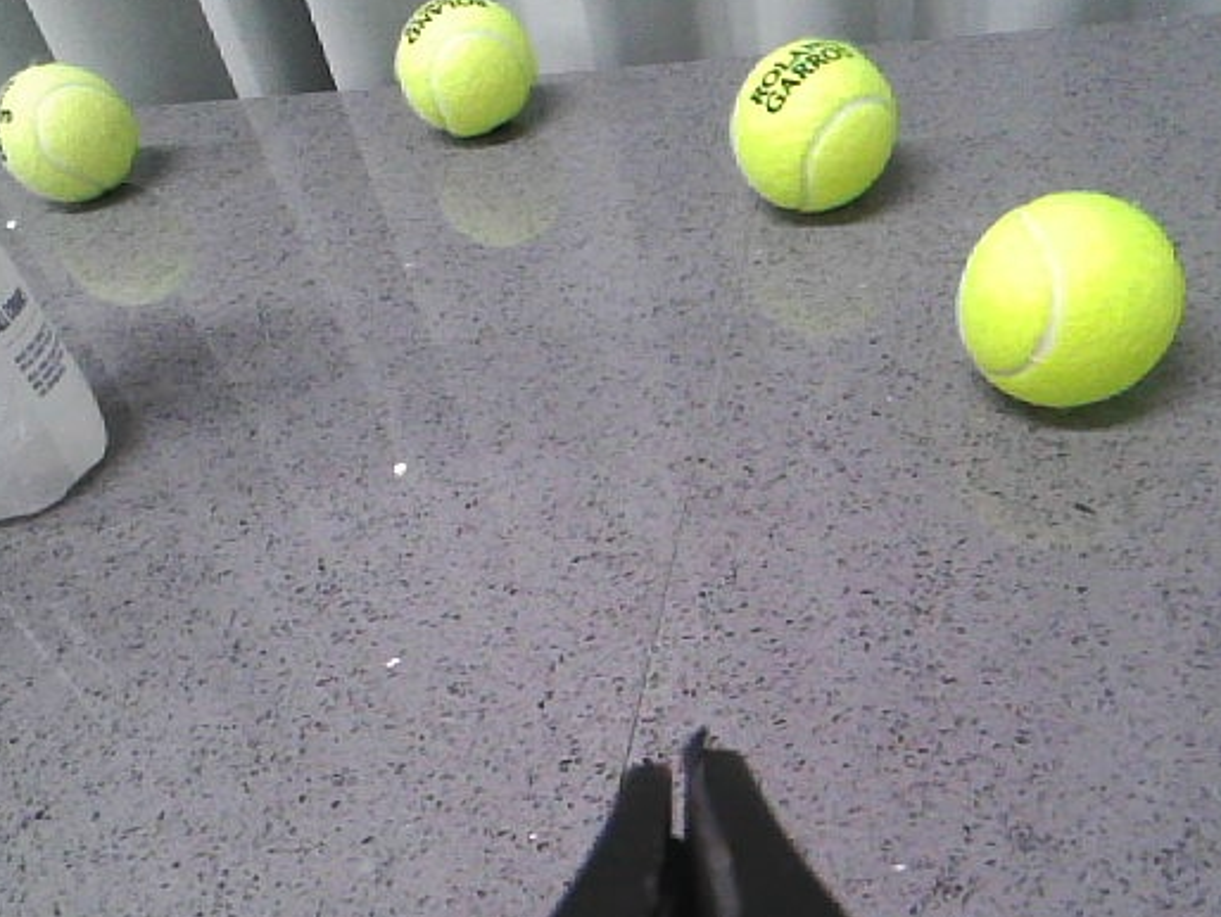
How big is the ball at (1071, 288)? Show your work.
True size ≈ 6.4 cm
Endpoints: (1071, 193), (1071, 405)
Apparent size = 405 − 193 = 212 px
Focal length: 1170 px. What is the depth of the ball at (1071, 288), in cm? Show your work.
Distance from the camera = focal length × true size ÷ apparent size = 1170 × 6.4 ÷ 212 = 35.3 cm
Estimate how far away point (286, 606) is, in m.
0.378
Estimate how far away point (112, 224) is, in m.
0.603
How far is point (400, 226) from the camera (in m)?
0.553
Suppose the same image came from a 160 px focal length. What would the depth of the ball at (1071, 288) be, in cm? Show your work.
Distance from the camera = focal length × true size ÷ apparent size = 160 × 6.4 ÷ 212 = 4.8 cm
